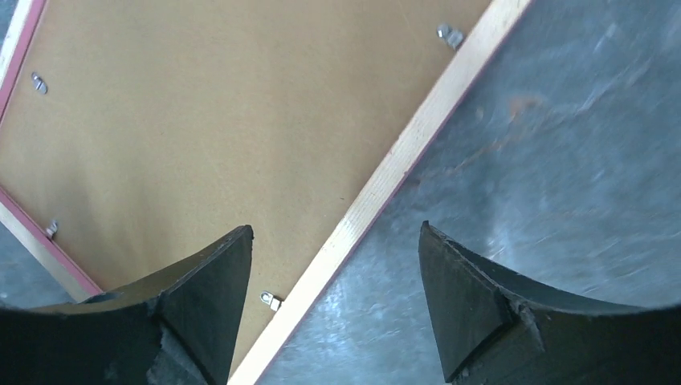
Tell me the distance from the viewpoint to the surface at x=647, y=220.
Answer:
Approx. 17.6cm.
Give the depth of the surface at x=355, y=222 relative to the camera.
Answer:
Approx. 21.5cm.
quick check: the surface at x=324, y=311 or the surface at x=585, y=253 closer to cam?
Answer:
The surface at x=585, y=253.
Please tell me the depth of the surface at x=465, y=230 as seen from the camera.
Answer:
Approx. 20.3cm.
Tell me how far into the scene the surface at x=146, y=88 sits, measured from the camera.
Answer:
Approx. 26.4cm.
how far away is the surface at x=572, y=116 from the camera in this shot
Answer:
Approx. 18.3cm.
